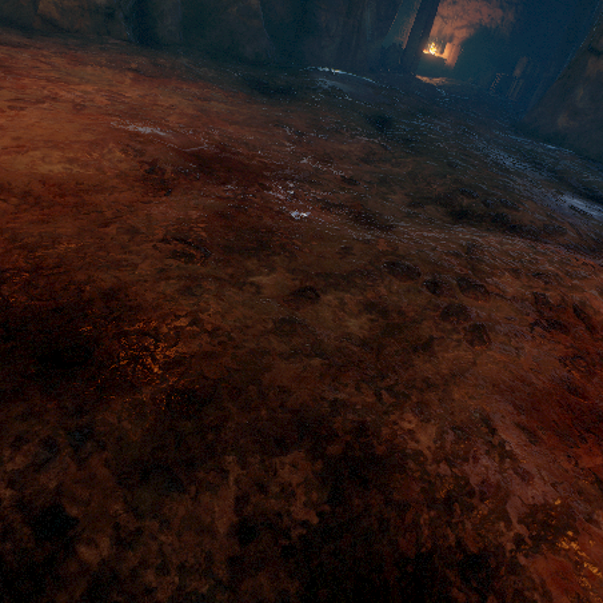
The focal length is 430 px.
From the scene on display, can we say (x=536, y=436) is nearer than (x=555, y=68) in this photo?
Yes

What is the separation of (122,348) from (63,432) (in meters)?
0.41

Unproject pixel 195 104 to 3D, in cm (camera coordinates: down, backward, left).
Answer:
(-217, -498, 119)

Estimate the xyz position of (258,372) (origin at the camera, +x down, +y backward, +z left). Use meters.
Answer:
(0.29, -1.69, 0.17)

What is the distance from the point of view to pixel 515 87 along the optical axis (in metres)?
16.0

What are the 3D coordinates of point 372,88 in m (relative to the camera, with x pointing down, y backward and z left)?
(-4.18, -8.94, -1.42)

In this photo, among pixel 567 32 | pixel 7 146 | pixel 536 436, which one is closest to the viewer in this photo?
pixel 536 436

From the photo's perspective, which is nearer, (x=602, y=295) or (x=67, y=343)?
(x=67, y=343)

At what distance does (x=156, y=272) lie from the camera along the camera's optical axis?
2054 mm

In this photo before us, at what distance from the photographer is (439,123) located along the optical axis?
806cm

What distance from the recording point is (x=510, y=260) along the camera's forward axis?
10.0 feet

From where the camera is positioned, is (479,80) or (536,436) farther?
(479,80)

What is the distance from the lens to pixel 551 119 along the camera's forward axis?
30.6ft

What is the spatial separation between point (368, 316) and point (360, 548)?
1150 mm

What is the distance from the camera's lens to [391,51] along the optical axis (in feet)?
46.3

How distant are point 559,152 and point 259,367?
8.88m

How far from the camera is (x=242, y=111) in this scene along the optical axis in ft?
16.9

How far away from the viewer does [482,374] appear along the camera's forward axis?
199cm

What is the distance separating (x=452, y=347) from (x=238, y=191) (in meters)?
1.91

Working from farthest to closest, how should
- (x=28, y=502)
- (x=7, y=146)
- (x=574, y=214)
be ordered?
(x=574, y=214) → (x=7, y=146) → (x=28, y=502)

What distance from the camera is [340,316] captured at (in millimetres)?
2095

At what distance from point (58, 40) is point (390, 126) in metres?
4.74

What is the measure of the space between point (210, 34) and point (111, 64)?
4.04m
